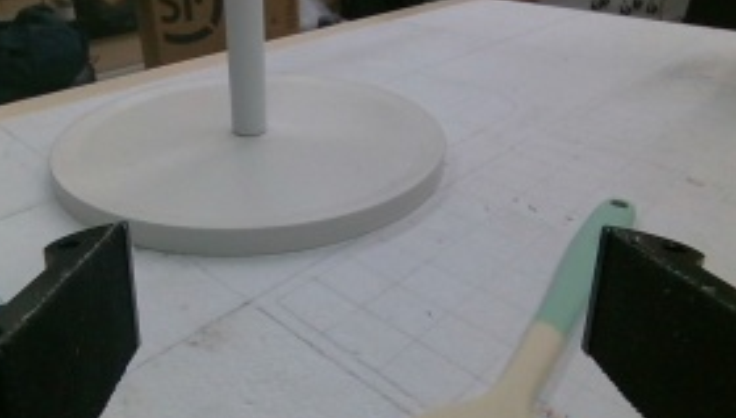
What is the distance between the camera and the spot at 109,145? It's about 28.8 centimeters away.
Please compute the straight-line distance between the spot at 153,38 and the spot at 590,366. About 188.4 centimeters apart.
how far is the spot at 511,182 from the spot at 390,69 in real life Around 20.1 centimeters.
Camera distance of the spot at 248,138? 30.3 centimeters from the camera.
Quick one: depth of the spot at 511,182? That's 29.3 centimeters.
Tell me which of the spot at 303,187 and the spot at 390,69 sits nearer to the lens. Pretty sure it's the spot at 303,187.
